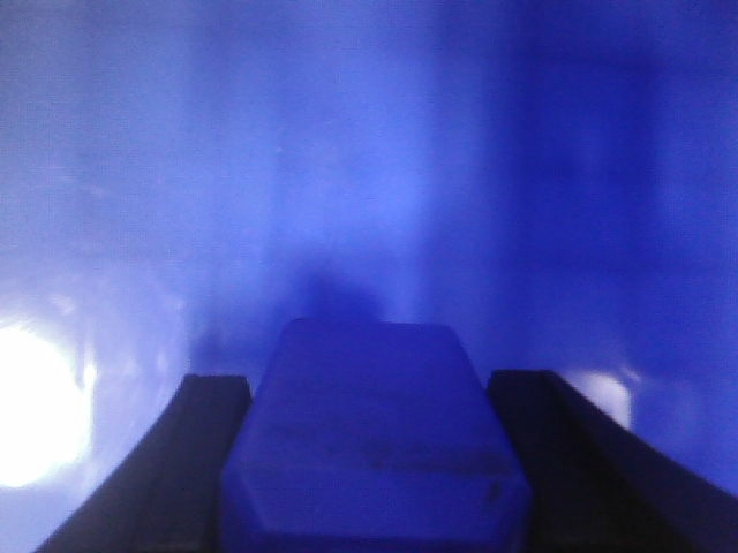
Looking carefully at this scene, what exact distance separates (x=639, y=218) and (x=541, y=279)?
3.8cm

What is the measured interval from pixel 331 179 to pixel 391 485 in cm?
10.5

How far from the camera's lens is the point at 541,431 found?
9.3 cm

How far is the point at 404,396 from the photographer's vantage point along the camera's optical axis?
0.09 meters

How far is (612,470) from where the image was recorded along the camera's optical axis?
3.12 inches

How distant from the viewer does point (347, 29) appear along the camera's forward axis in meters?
0.17

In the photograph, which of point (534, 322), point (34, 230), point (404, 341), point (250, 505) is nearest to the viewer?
point (250, 505)

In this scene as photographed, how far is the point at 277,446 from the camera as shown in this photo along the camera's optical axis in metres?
0.08

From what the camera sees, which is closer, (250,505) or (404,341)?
(250,505)

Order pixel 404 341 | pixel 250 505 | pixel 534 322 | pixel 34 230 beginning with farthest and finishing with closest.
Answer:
pixel 534 322 → pixel 34 230 → pixel 404 341 → pixel 250 505

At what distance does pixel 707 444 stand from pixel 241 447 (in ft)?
0.54

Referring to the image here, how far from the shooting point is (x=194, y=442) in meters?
0.09

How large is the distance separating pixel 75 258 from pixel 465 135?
0.376ft

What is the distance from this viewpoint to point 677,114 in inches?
7.19

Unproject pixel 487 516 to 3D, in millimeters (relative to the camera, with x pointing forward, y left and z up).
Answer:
(70, -14, -32)

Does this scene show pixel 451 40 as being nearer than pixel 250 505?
No

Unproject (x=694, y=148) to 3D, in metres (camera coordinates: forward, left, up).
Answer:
(0.183, -0.103, 0.035)

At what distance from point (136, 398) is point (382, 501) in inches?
4.26

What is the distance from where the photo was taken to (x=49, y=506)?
0.499ft

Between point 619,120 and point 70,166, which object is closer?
point 70,166

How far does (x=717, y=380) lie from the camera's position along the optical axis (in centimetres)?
18.3

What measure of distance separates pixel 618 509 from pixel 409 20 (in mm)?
140

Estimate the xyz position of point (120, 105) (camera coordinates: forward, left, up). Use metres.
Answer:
(0.155, 0.067, 0.041)
